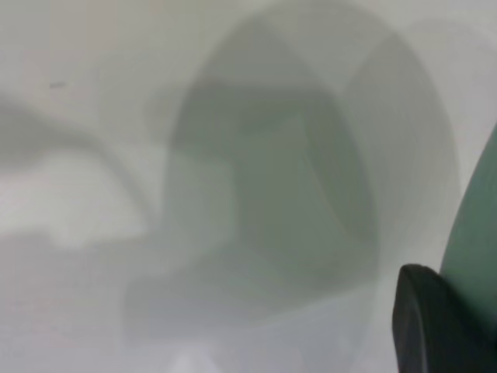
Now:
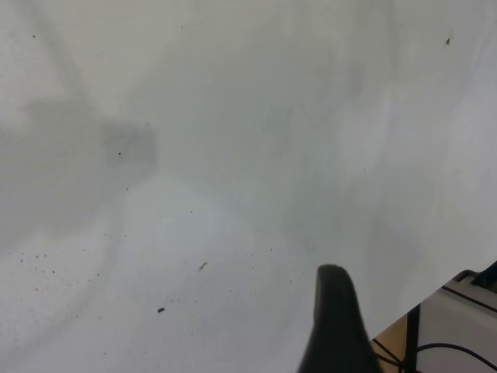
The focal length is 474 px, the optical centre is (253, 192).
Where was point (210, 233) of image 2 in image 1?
out of view
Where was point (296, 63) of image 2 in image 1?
[341, 286]
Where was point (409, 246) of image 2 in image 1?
out of view
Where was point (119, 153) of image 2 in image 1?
out of view
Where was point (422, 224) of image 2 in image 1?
out of view
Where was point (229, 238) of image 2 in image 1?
out of view
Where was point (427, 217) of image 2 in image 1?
out of view
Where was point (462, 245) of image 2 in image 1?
out of view
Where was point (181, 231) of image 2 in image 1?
out of view
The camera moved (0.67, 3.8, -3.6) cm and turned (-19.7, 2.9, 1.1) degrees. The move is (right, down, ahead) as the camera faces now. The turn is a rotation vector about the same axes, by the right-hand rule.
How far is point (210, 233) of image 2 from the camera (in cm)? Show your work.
Match in image 1: out of view, so can't triangulate
Estimated depth ~ 26.8 cm
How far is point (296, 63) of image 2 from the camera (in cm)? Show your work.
Match in image 1: (341, 286)
Lens distortion: small
Corrected for the turn = (341, 286) rotated by (19.7, -2.9, -1.1) degrees = (316, 120)
Disparity in y = 120 - 63 = 57 px
Pixels from centre = 120 - 192 = -72 px
Depth = (focal length * move down - pixels from centre * move ahead) / disparity = (474 * 3.8 - (-72) * (-3.6)) / 57 = (1801.2 - 259.2) / 57 = 1542 / 57 = 27.1 cm
